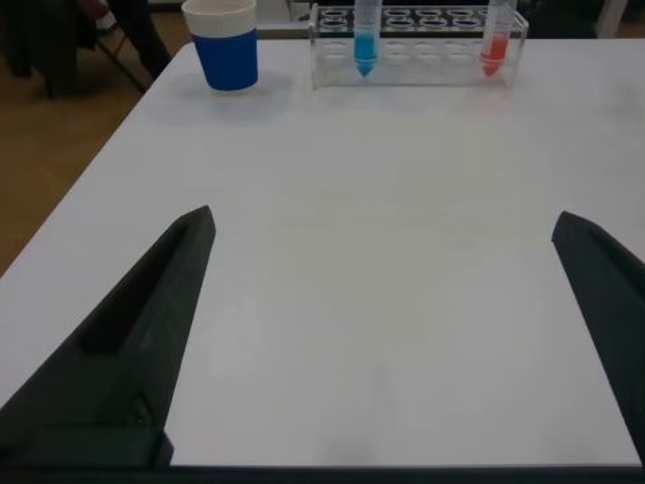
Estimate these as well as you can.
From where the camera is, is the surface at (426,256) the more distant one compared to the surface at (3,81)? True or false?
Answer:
false
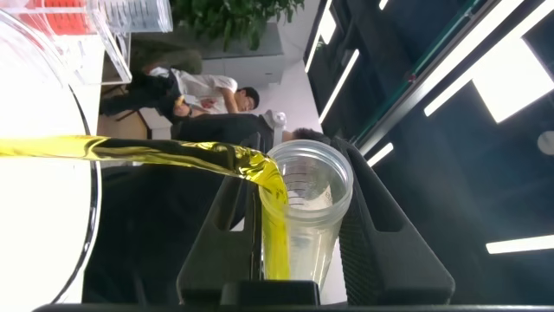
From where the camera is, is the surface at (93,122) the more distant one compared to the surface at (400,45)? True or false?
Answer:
false
